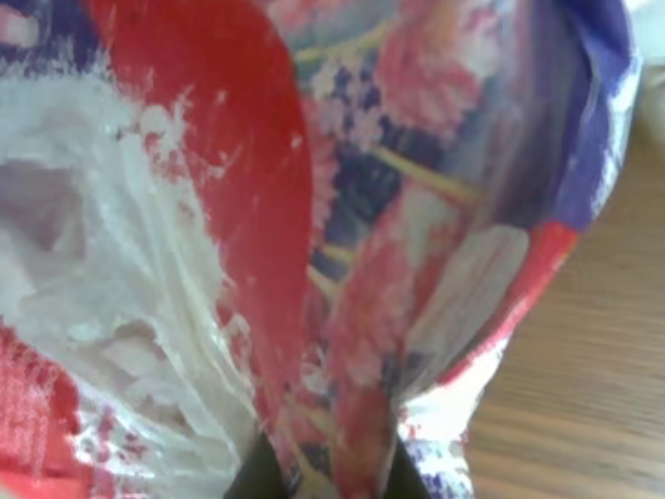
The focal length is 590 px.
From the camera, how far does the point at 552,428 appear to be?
0.193 m

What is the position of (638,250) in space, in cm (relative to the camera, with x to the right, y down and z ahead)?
(8.8, 0.0, 17.1)

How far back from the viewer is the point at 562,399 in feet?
0.621

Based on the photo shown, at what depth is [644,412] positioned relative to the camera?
183mm

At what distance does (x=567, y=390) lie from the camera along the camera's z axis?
188 millimetres

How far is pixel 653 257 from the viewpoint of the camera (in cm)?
17.1

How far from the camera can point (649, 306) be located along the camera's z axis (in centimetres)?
17.4

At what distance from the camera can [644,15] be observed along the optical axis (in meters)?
0.153

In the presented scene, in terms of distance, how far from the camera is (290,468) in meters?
0.072

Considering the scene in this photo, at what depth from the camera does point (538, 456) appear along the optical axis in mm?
196
